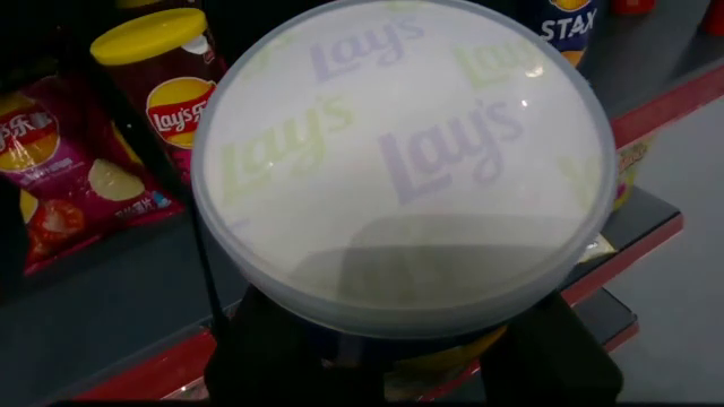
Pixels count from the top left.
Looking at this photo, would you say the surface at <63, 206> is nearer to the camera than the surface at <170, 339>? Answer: no
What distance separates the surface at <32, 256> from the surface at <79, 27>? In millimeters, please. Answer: 262 mm
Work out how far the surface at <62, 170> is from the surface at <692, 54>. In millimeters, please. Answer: 749 mm
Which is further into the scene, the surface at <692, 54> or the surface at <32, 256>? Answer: the surface at <692, 54>
